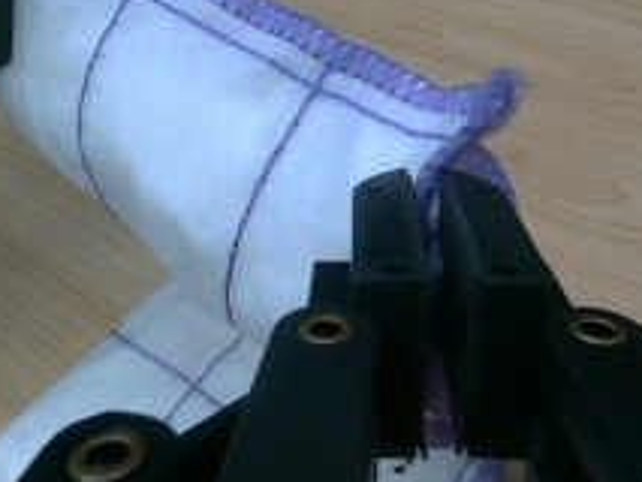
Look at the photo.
Nearer to camera: the surface at (510, 272), or the surface at (631, 152)? -> surface at (510, 272)
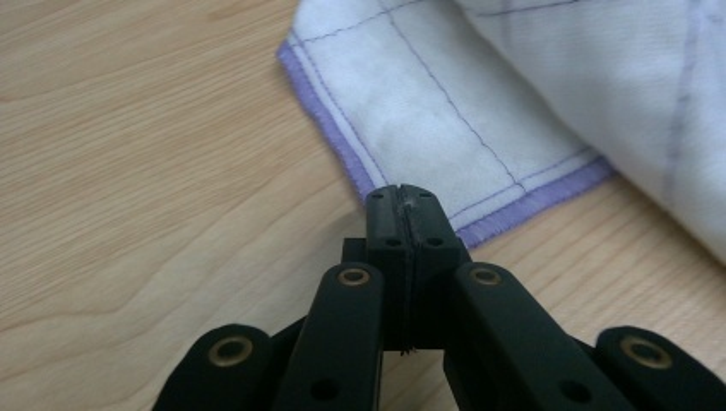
Nearer to camera: the surface at (149, 38), or the surface at (654, 168)? -> surface at (654, 168)
